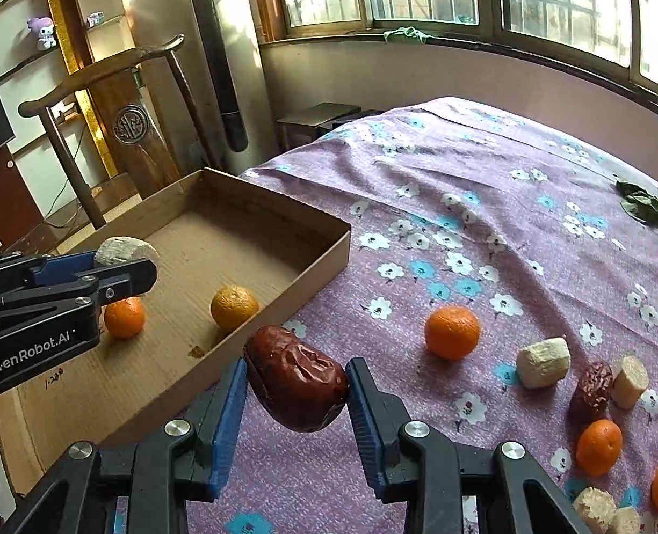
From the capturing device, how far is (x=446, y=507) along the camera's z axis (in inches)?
1.90

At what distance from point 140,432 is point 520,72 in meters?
1.419

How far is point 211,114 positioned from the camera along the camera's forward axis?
174.2cm

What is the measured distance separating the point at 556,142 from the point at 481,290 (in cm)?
45.3

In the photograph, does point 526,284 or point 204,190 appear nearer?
point 526,284

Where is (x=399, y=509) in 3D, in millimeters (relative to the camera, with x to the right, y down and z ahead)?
(41, 125, 136)

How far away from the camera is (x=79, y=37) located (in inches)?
42.05

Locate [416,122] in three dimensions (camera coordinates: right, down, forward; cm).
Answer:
(15.4, -24.7, 51.7)

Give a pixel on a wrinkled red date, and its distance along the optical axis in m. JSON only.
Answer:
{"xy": [295, 379], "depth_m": 0.106}

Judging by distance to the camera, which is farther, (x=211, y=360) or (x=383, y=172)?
(x=383, y=172)

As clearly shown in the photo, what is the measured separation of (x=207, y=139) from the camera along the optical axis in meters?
0.825

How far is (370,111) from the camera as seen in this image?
1509mm

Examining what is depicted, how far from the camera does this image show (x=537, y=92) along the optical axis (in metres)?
0.928

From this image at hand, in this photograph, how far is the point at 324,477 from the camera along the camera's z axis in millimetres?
154

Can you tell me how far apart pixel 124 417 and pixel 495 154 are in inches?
20.62

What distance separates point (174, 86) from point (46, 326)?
2055 millimetres

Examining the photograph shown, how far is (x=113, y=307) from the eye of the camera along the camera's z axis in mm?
206

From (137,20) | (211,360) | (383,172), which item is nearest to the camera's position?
(211,360)
